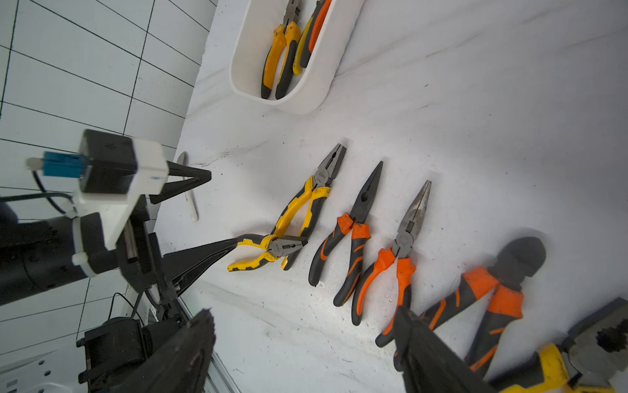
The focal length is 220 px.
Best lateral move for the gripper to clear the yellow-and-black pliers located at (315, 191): left.
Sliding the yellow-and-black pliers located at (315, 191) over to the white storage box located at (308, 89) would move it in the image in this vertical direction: up.
